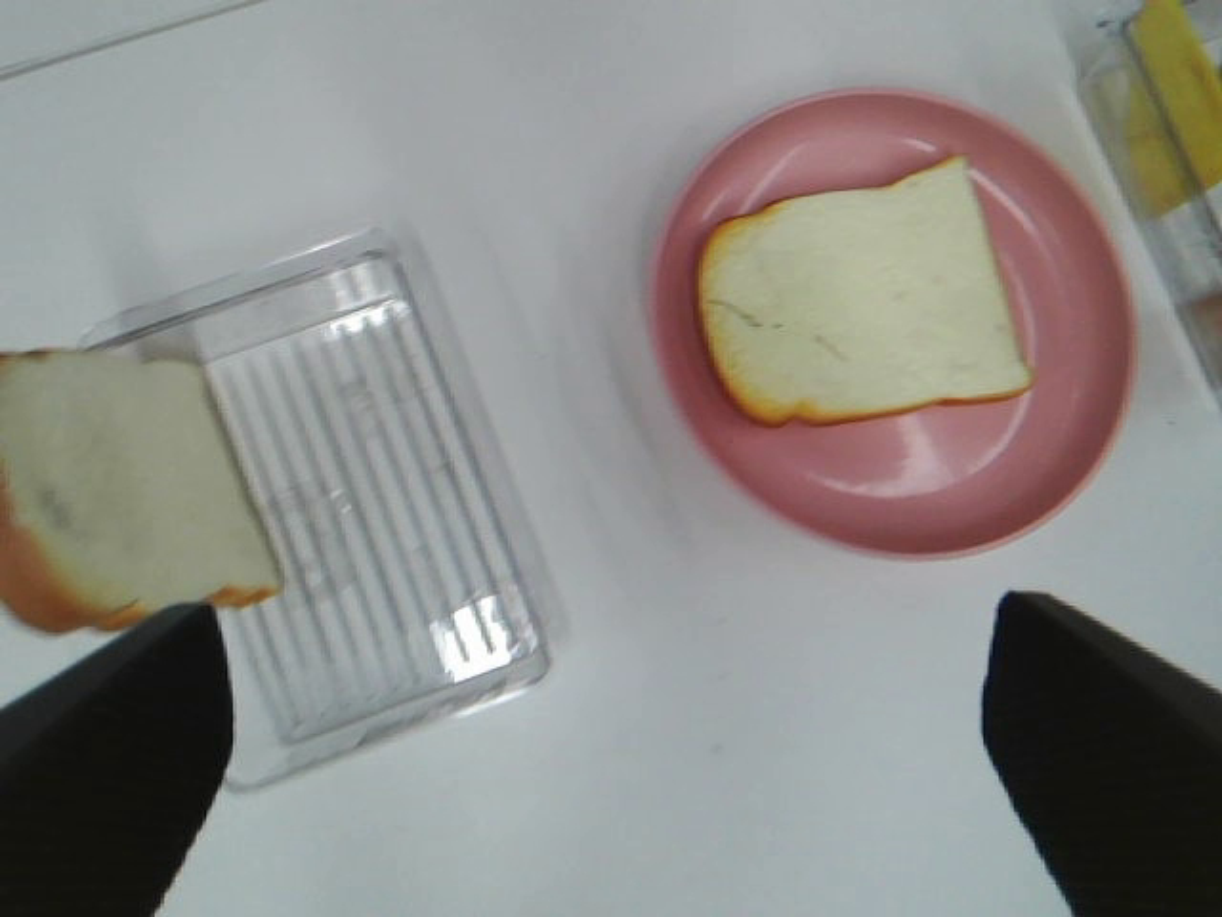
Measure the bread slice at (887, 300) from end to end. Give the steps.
Physical size ≈ 12.9 cm
Opposite edges: (709, 345), (996, 273)
Size in the image = √((996 − 709)² + (345 − 273)²) = 296 px
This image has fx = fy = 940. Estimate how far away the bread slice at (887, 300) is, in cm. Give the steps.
Depth = focal length × physical size / size in the image = 940 × 12.9 / 296 = 41.0 cm
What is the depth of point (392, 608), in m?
0.413
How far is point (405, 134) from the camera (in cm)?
44.2
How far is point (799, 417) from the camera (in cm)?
40.4
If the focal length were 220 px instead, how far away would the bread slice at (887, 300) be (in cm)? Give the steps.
Depth = focal length × physical size / size in the image = 220 × 12.9 / 296 = 9.6 cm
